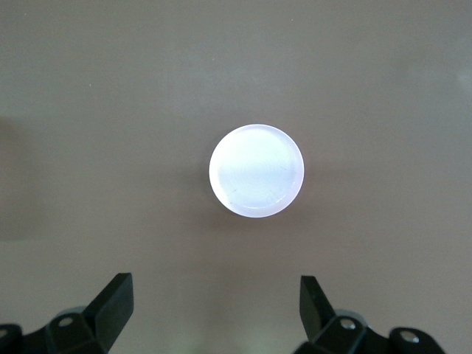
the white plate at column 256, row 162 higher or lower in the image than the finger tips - Higher.
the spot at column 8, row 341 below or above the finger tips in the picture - Below.
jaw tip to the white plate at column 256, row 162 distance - 16.3 inches.
